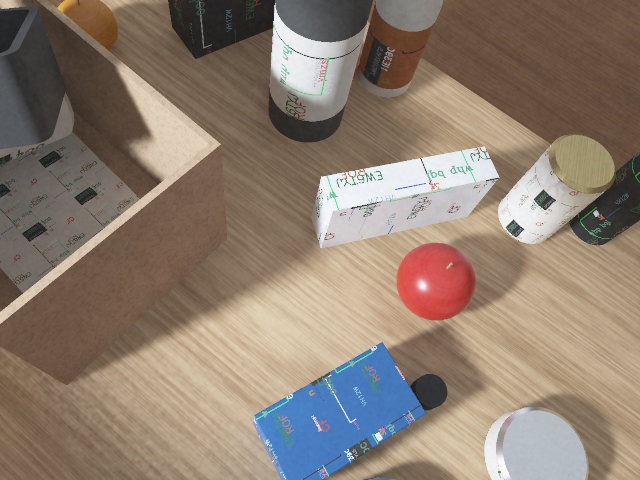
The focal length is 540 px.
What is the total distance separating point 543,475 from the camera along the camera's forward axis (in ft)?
1.529

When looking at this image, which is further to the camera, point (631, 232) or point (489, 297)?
point (631, 232)

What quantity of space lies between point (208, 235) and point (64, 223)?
0.147m

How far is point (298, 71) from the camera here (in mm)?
521

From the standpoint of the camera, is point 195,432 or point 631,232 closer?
point 195,432

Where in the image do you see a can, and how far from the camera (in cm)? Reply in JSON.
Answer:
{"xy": [556, 188], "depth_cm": 50.8}

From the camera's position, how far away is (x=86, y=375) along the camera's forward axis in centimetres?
48.6

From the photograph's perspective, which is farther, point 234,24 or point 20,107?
point 234,24

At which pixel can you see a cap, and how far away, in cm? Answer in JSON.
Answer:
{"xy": [430, 391], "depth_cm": 49.8}

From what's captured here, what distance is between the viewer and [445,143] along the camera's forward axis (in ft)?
2.121

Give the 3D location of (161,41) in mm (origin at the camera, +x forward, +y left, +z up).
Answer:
(656, 193, 242)

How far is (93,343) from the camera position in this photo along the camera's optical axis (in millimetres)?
464

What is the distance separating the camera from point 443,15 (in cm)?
197.7

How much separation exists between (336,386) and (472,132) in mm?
371

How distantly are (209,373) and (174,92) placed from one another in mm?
328

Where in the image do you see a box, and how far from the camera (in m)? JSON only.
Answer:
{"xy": [338, 417], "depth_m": 0.440}

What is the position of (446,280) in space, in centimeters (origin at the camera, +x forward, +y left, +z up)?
(49.4, -11.6, -3.7)

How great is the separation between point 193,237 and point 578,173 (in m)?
0.358

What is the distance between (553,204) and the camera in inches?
20.64

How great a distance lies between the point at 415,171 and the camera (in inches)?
20.44
